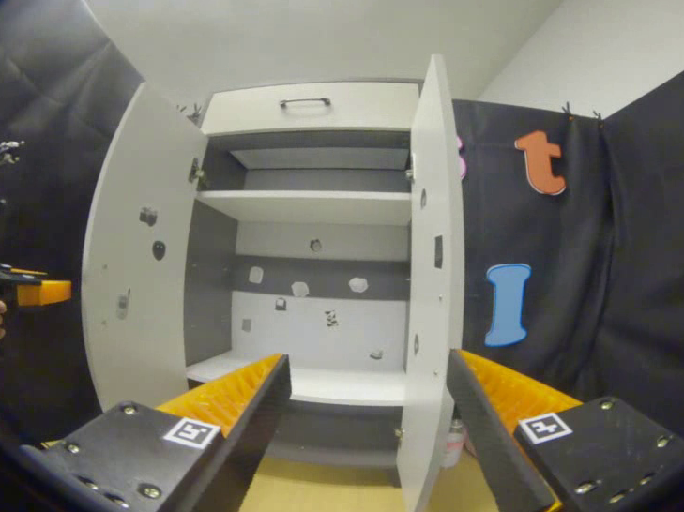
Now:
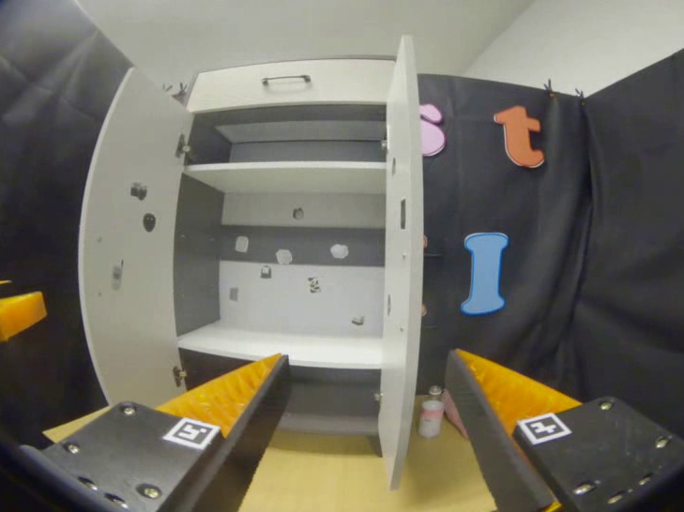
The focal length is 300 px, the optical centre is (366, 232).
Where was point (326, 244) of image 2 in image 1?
[344, 277]
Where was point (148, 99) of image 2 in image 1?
[161, 117]
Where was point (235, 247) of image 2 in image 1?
[249, 277]
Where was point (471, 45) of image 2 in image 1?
[484, 69]
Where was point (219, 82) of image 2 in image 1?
[234, 104]
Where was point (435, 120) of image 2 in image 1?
[457, 147]
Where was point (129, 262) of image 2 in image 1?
[137, 290]
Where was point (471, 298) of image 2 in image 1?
[493, 330]
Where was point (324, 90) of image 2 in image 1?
[344, 114]
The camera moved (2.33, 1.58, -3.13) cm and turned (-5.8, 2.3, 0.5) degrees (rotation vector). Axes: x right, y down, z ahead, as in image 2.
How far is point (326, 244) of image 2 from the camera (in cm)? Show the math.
Same point in image 1: (344, 277)
Lens distortion: small
Without the rotation = (344, 277) rotated by (5.8, -2.3, -0.5) degrees = (332, 247)
Parallax in x = 332 - 326 = 6 px, too small to triangulate
Estimated depth ≈ 85.3 cm
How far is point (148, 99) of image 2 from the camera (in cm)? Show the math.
Same point in image 1: (161, 117)
Lens distortion: too large to triangulate
Estimated depth ≈ 40.0 cm
